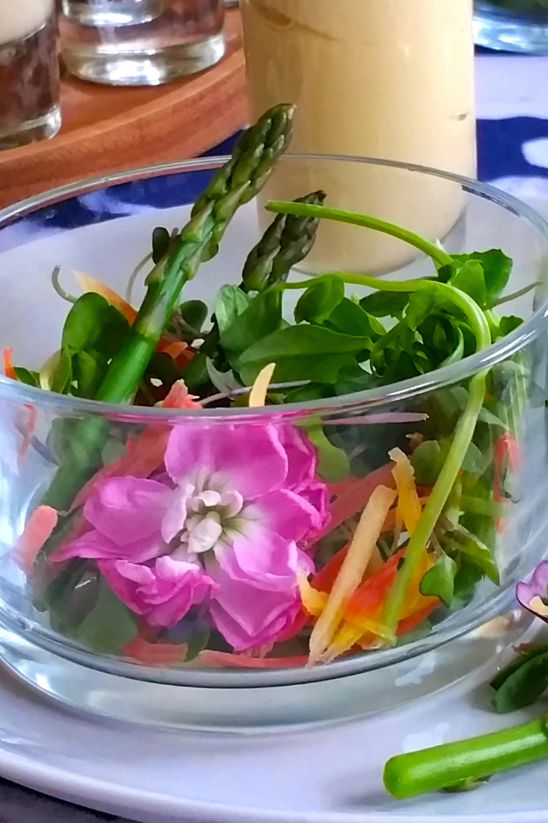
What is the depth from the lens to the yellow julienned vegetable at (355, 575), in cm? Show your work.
Edge pixels: (386, 487), (311, 665)
Real span parallel to the image plane ≈ 3.0 cm
Span in pixels = sqrt((386 - 311)^2 + (665 - 487)^2) = 193 px
Focal length ≈ 2510 px
Depth = focal length * real span / span in pixels = 2510 * 3.0 / 193 = 39.0 cm
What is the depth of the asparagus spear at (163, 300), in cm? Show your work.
Edge pixels: (282, 103), (43, 503)
Real span parallel to the image plane ≈ 8.1 cm
Span in pixels = sqrt((282 - 43)^2 + (503 - 103)^2) = 466 px
Depth = focal length * real span / span in pixels = 2510 * 8.1 / 466 = 43.6 cm
